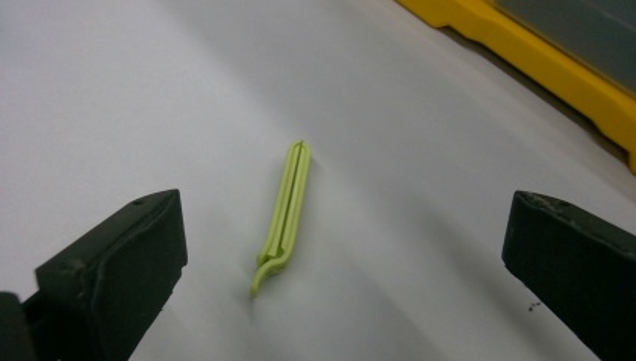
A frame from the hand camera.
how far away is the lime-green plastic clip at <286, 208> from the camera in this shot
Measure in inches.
5.1 inches

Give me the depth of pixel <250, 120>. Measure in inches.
6.4 inches

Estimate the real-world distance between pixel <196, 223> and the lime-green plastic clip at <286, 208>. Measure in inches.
1.5 inches

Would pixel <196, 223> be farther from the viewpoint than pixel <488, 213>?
No

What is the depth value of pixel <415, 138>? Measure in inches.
6.8 inches

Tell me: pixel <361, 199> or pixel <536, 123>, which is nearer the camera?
Pixel <361, 199>

